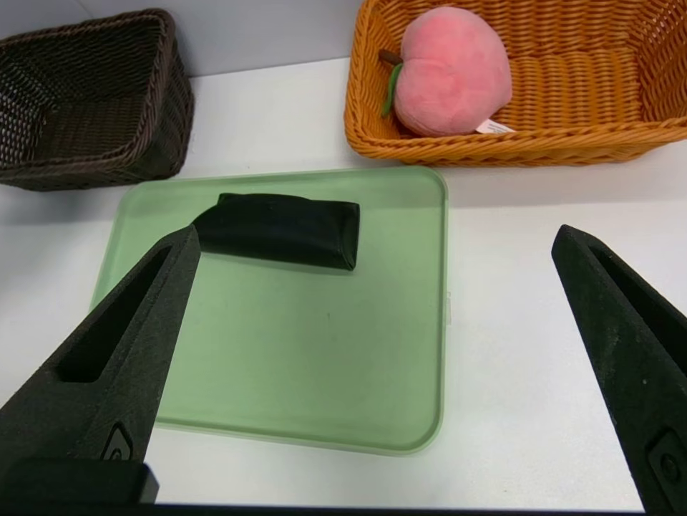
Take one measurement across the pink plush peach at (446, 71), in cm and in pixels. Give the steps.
Physical span ≈ 10.0 cm
Edges: (401, 71), (509, 71)
Apparent span = 509 − 401 = 108 px
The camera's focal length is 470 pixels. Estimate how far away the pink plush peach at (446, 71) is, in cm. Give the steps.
Depth = focal length × physical span / apparent span = 470 × 10.0 / 108 = 43.5 cm
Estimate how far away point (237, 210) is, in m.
0.469
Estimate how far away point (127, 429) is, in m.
0.079
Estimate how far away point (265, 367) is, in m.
0.441
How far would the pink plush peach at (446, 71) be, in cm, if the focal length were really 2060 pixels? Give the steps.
Depth = focal length × physical span / apparent span = 2060 × 10.0 / 108 = 190.7 cm
